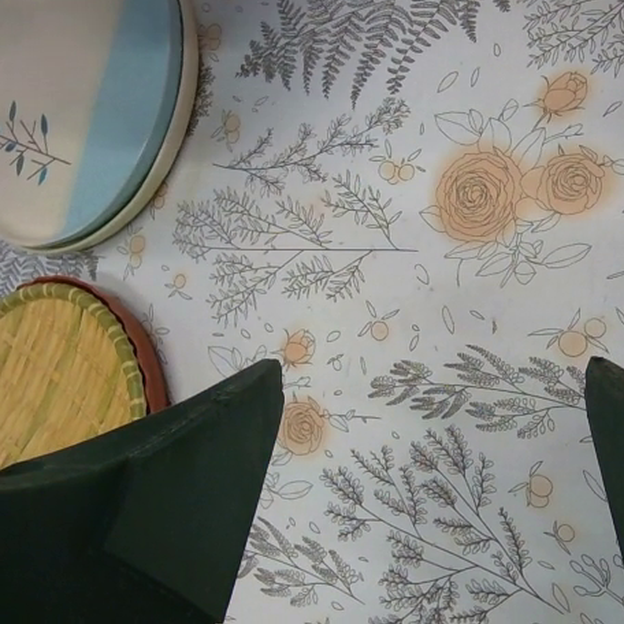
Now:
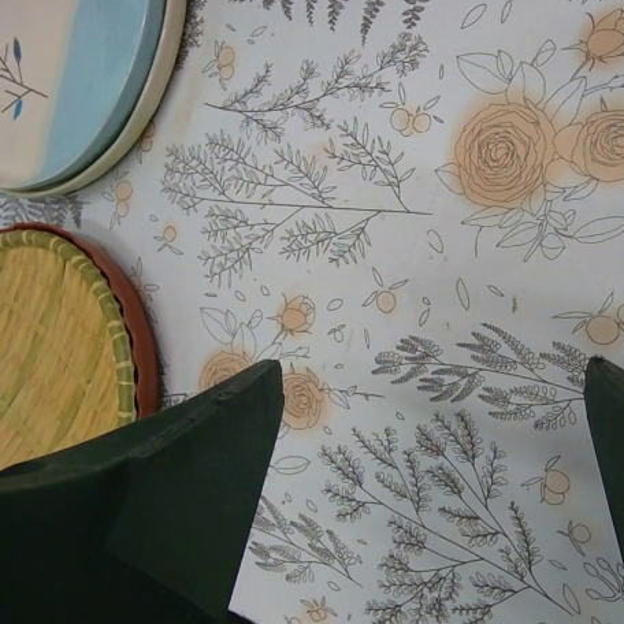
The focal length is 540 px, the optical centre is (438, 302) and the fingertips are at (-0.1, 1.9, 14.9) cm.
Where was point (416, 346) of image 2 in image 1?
[408, 369]
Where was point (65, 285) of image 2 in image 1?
[81, 332]
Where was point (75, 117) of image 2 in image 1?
[96, 180]
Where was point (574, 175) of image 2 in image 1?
[539, 211]
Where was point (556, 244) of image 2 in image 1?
[527, 270]
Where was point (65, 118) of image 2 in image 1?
[86, 182]
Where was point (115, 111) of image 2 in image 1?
[133, 174]
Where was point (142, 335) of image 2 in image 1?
[154, 375]
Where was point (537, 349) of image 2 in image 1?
[516, 365]
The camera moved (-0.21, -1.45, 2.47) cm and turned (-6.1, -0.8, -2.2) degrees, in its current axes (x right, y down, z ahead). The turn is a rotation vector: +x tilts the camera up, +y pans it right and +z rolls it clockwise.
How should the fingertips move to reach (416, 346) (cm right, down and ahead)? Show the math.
Match in image 1: (408, 369)
Lens distortion: small
Without the rotation = (408, 369) rotated by (6.1, 0.8, 2.2) degrees = (414, 310)
Parallax in y = 310 - 346 = -36 px
Pixels from centre = 310 - 302 = 8 px
Depth = (focal length * move down - pixels from centre * move ahead) / parallax = (540 * (-1.45) - 8 * 2.47) / (-36) = (-783 - 19.76) / (-36) = -802.76 / (-36) = 22.3 cm
Right of the camera = (x - centre x) * depth / focal length = (416 - 438) * 22.3 / 540 = -0.9 cm
Down from the camera = (y - centre y) * depth / focal length = (346 - 302) * 22.3 / 540 = 1.8 cm
Offset = (right, down, depth) - fingertips = (-0.9, 1.8, 22.3) - (-0.1, 1.9, 14.9) = (-0.8, -0.1, 7.4) cm
Between the fingers? no
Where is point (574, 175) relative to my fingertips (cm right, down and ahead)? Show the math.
Match in image 1: (539, 211)
Lens distortion: small
Without the rotation = (539, 211) rotated by (6.1, 0.8, 2.2) degrees = (554, 154)
Parallax in y = 154 - 175 = -21 px
Pixels from centre = 154 - 302 = -148 px
Depth = (focal length * move down - pixels from centre * move ahead) / parallax = (540 * (-1.45) - (-148) * 2.47) / (-21) = (-783 - (-365.56)) / (-21) = -417.44 / (-21) = 19.9 cm
Right of the camera = (x - centre x) * depth / focal length = (574 - 438) * 19.9 / 540 = 5.0 cm
Down from the camera = (y - centre y) * depth / focal length = (175 - 302) * 19.9 / 540 = -4.7 cm
Offset = (right, down, depth) - fingertips = (5.0, -4.7, 19.9) - (-0.1, 1.9, 14.9) = (5.1, -6.6, 5.0) cm
Between the fingers? no
